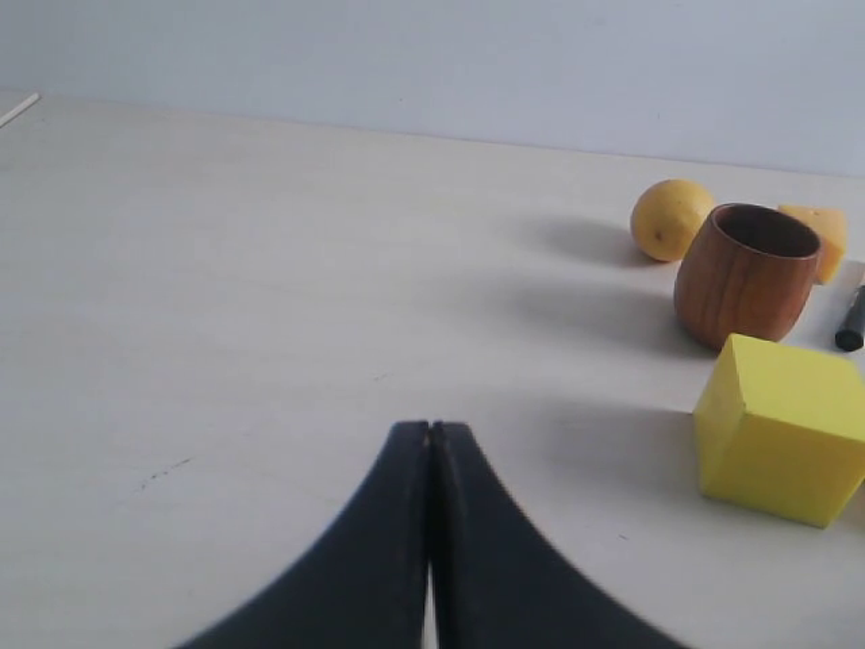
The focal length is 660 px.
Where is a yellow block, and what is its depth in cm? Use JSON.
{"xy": [783, 427], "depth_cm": 29.1}
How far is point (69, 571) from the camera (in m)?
0.28
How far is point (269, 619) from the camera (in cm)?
6.1
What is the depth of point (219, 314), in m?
0.42
